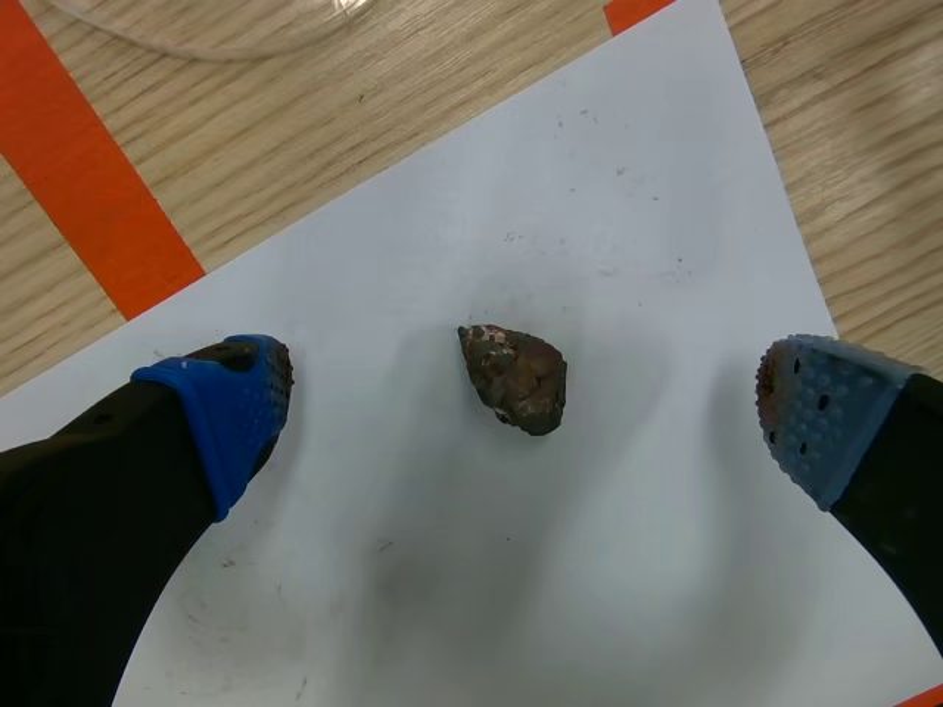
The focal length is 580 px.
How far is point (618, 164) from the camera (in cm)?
12.3
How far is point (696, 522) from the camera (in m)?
0.148
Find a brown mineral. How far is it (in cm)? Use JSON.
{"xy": [516, 368], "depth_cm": 10.8}
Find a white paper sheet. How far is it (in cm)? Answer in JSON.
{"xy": [420, 556], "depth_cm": 14.3}
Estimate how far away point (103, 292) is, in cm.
12.0
